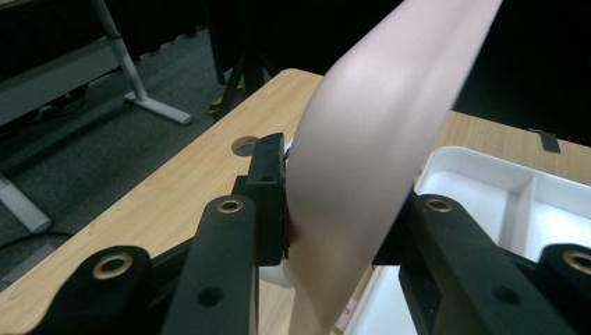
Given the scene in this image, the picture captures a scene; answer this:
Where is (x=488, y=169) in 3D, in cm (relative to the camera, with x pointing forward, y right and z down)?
(25.9, 16.6, 0.2)

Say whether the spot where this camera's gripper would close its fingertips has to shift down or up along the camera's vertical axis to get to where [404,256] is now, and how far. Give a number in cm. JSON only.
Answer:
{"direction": "down", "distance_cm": 3.0}

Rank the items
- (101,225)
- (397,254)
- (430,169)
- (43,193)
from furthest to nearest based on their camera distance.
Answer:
(43,193) > (101,225) > (430,169) > (397,254)

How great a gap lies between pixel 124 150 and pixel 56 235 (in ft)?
1.634

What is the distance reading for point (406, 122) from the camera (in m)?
0.065

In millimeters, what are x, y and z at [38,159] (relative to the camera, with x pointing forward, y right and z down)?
(1499, -1287, -40)

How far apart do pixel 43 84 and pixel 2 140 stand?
0.549 metres

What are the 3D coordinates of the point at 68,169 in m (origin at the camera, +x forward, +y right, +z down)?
(1.443, -1.090, 0.008)

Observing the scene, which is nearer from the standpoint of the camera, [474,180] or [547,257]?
[547,257]

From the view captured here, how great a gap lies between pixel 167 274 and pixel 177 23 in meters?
2.748

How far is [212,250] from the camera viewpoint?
0.062m

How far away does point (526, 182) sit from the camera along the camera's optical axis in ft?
0.814

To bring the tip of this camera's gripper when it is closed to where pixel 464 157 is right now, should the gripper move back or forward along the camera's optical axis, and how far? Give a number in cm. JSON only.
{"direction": "forward", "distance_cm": 15.7}

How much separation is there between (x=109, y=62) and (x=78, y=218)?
85.2cm

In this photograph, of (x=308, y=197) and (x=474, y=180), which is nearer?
(x=308, y=197)

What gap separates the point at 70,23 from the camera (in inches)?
68.27

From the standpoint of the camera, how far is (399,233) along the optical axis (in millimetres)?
88

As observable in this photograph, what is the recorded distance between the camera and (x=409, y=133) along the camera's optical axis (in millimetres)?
65

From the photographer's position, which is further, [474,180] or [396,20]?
[474,180]

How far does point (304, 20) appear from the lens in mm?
1180

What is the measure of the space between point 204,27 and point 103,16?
122.7cm

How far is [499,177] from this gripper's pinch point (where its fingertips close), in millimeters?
227

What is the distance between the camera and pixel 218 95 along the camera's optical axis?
1853 mm

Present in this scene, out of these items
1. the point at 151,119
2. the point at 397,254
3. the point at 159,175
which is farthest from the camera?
the point at 151,119

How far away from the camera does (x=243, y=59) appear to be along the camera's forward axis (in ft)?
4.960

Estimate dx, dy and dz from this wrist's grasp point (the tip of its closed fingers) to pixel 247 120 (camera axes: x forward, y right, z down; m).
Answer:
(0.423, -0.089, -0.078)

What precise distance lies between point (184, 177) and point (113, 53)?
1.535 metres
